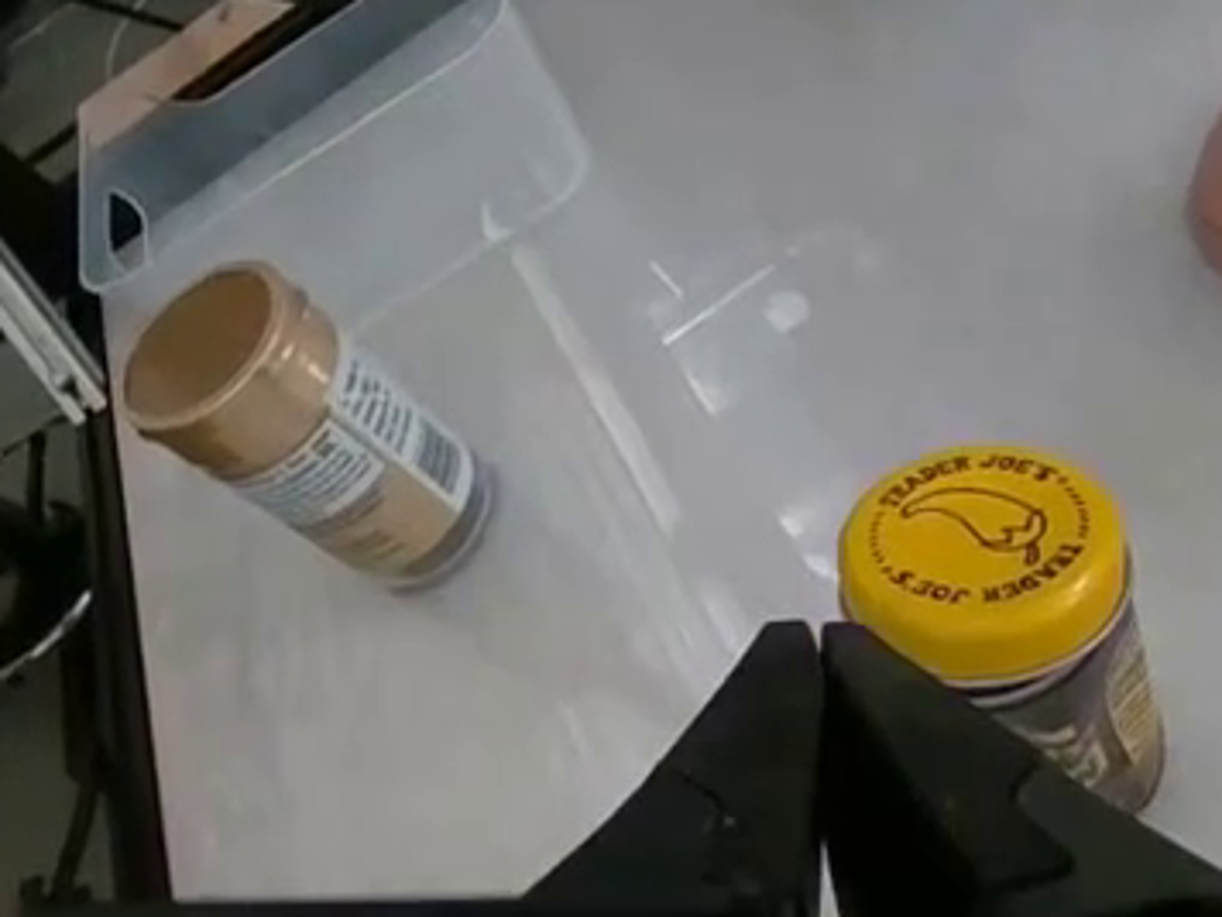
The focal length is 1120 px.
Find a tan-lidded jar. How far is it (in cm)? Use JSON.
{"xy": [269, 403], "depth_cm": 30.8}
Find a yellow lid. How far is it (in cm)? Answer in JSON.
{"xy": [986, 540], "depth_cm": 18.9}
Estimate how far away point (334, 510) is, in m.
0.342
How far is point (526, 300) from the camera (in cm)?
44.5
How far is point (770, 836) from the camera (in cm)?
6.4
